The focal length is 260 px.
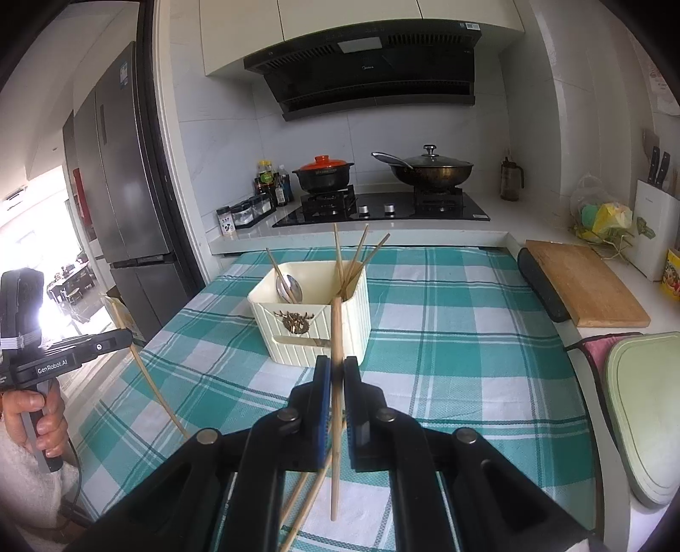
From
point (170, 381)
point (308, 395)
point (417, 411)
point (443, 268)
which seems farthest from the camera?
point (443, 268)

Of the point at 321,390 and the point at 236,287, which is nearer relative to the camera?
the point at 321,390

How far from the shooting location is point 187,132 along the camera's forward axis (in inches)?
28.54

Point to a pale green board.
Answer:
(646,407)

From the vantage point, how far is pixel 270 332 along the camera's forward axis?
0.38 m

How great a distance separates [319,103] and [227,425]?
1242mm

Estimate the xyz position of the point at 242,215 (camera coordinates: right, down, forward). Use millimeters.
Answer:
(-370, -316, 972)

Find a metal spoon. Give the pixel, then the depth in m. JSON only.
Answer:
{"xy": [292, 285], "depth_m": 0.455}

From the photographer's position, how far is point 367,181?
1.20m

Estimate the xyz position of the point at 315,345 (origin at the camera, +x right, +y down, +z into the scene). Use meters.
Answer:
(-0.028, 0.075, 0.372)

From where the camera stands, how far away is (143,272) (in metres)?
1.08

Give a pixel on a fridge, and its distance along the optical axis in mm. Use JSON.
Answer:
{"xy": [123, 178], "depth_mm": 795}

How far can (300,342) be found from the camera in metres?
0.38

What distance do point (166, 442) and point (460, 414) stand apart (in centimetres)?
42.9

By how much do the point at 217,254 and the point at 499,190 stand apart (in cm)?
130.2

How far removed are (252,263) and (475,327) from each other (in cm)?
66.8

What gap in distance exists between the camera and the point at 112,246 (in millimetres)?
1077

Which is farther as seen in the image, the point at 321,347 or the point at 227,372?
the point at 227,372

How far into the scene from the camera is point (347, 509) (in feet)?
0.69

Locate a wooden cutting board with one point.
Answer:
(587,288)

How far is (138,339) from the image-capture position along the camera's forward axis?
1645 millimetres
